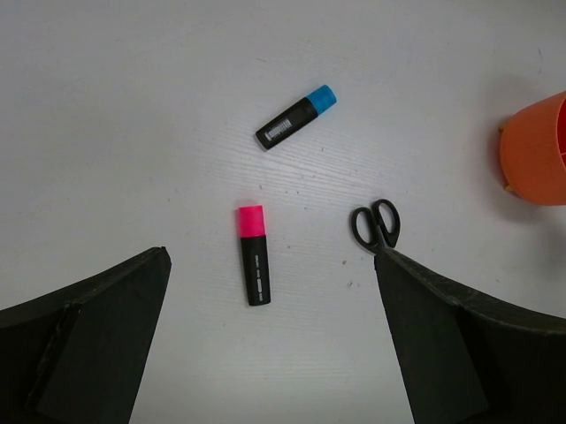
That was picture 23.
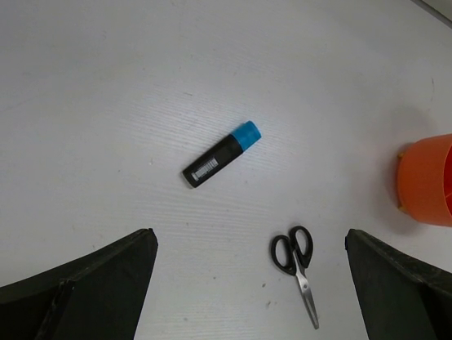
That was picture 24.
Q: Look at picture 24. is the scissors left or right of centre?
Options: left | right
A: right
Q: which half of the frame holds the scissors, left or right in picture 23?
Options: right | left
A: right
